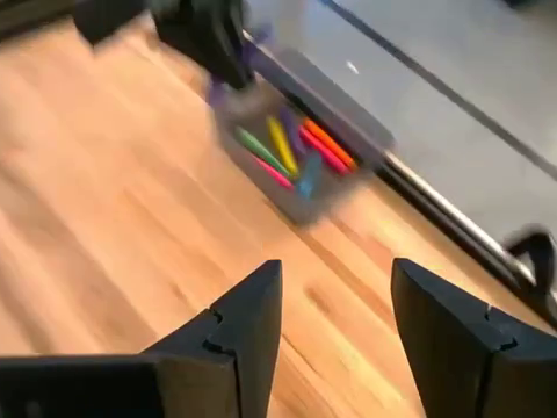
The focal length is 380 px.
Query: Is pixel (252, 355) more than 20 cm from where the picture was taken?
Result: No
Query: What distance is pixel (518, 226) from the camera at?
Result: Its depth is about 153.5 cm.
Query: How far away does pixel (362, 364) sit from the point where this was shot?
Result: Its depth is about 37.4 cm.
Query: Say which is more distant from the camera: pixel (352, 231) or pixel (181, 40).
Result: Pixel (352, 231) sits farther back.
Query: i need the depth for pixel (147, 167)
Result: It's 46.3 cm away.
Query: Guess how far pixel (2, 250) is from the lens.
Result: It's roughly 40.0 cm from the lens.
